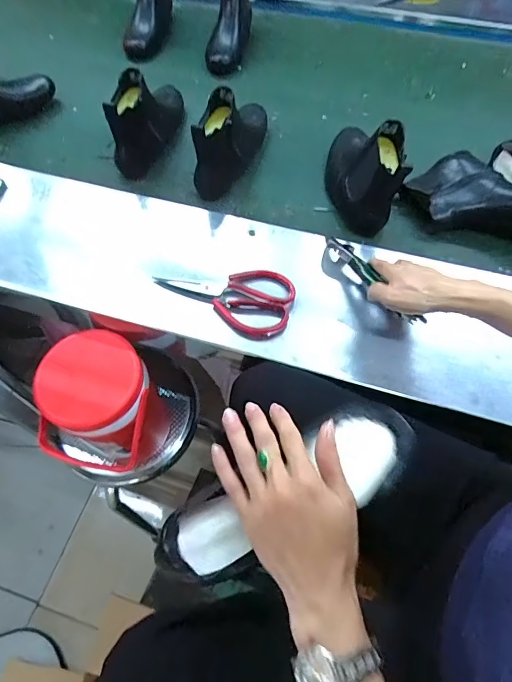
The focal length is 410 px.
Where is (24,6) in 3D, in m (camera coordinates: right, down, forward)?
(-0.567, -0.819, 1.001)

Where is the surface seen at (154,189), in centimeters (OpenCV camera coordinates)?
(-17.8, -26.7, 71.6)

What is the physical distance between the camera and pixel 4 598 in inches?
41.54

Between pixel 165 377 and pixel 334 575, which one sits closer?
pixel 334 575

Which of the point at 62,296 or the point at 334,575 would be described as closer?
the point at 334,575

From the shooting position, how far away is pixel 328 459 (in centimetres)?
31.7

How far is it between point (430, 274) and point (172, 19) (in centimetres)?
99.7

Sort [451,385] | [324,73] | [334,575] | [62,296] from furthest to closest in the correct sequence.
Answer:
[324,73], [62,296], [451,385], [334,575]

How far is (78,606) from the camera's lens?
106.4 cm

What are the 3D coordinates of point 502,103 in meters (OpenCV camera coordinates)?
(0.541, -0.522, 0.897)

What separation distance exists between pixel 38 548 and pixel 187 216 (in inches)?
40.05

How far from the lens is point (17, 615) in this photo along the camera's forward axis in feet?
3.381

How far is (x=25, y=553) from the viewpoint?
43.86 inches

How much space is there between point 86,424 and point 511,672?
48.6 centimetres

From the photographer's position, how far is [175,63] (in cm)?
93.4

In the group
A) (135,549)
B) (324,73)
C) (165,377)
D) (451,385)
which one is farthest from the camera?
(135,549)

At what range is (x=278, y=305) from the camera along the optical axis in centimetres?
56.8

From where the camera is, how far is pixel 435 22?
0.992 meters

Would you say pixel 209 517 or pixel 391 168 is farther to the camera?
pixel 391 168

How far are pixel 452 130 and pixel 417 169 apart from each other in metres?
0.118

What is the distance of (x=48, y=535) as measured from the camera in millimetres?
1130

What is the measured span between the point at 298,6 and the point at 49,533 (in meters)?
1.537

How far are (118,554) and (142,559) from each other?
0.216 feet
